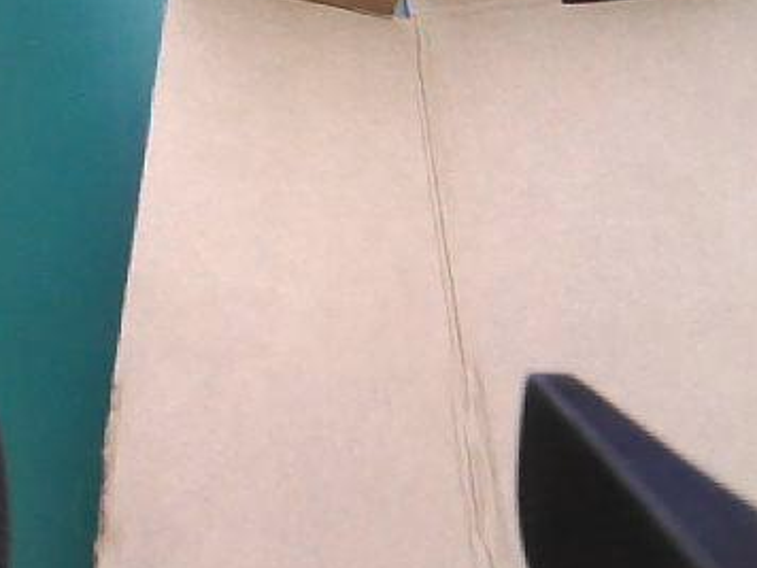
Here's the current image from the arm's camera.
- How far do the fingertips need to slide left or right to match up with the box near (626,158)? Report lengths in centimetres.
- right 13 cm
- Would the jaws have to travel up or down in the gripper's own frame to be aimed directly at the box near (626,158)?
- down
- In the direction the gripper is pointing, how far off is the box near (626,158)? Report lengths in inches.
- approximately 9 in
